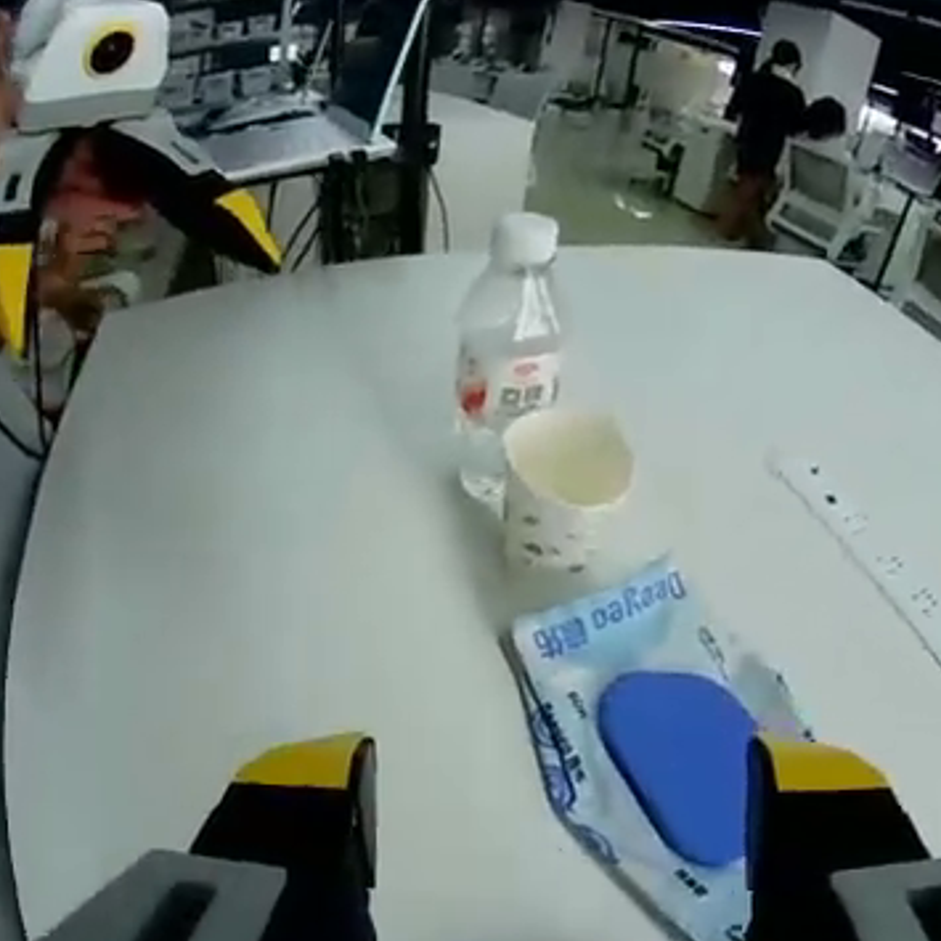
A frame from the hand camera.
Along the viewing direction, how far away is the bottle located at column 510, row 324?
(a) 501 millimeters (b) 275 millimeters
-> (b) 275 millimeters
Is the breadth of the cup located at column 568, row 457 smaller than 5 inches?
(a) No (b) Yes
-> (b) Yes
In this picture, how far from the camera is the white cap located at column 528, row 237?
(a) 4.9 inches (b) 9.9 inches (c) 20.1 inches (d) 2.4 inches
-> (b) 9.9 inches
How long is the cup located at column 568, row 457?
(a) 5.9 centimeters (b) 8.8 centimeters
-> (b) 8.8 centimeters
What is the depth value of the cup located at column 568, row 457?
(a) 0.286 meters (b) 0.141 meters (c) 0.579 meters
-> (a) 0.286 meters
